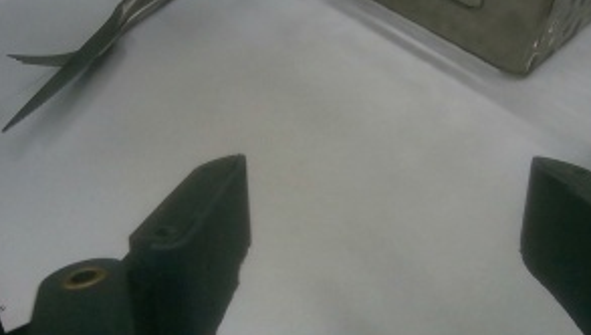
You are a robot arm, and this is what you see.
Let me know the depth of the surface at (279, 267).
~19.6 cm
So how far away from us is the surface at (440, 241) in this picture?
~19.0 cm
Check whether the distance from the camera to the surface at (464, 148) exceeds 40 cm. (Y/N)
N
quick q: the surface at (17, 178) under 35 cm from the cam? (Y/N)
Y
